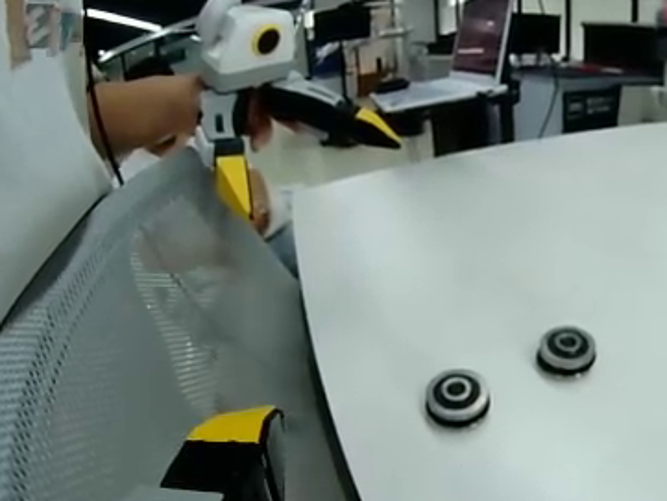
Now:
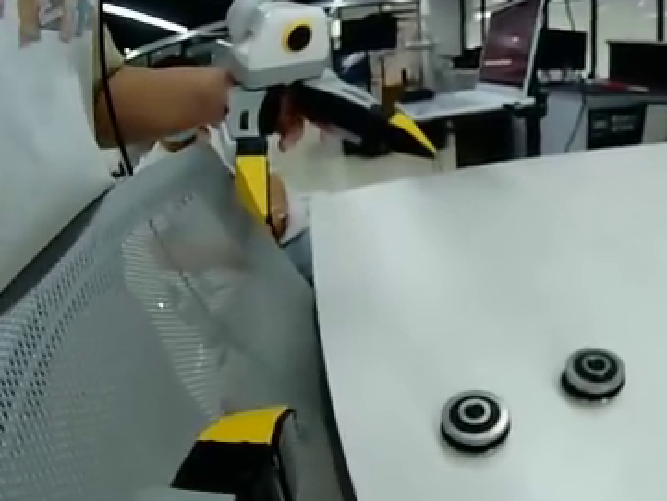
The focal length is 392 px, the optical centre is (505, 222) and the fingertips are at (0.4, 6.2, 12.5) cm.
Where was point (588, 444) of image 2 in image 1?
[564, 418]
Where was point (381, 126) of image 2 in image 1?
[348, 122]
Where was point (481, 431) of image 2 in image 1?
[463, 408]
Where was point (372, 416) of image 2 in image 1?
[362, 397]
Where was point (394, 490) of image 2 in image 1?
[386, 466]
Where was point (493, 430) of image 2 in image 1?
[474, 406]
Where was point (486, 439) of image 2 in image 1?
[468, 414]
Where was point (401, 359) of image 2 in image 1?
[386, 343]
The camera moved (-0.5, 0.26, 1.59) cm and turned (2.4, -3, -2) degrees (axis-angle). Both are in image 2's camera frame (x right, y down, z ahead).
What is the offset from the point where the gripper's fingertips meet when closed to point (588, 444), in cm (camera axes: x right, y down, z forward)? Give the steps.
Match in image 1: (564, 418)
Lens distortion: too large to triangulate
Estimated depth ≈ 21.0 cm
Right of the camera ≈ 5.1 cm
Down from the camera ≈ 13.7 cm
From the fingertips = (right, down, depth) − fingertips = (5.1, 13.7, 21.0) − (0.4, 6.2, 12.5) = (4.7, 7.5, 8.5) cm
Between the fingers? no
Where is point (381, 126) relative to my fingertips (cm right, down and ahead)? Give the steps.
Match in image 1: (348, 122)
Lens distortion: too large to triangulate
Estimated depth ≈ 28.3 cm
Right of the camera ≈ -9.5 cm
Down from the camera ≈ -7.3 cm
From the fingertips = (right, down, depth) − fingertips = (-9.5, -7.3, 28.3) − (0.4, 6.2, 12.5) = (-9.9, -13.5, 15.8) cm
Between the fingers? no
